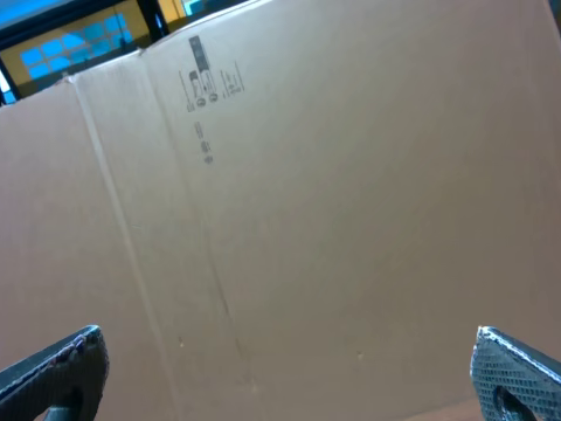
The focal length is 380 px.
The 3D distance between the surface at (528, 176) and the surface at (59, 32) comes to 281.4cm.
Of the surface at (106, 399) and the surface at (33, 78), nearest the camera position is the surface at (106, 399).
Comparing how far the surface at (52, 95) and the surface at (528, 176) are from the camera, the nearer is the surface at (528, 176).
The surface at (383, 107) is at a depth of 62.5cm.
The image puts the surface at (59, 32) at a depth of 244.1cm.
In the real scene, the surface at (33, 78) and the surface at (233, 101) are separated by 247.4cm, point to point.
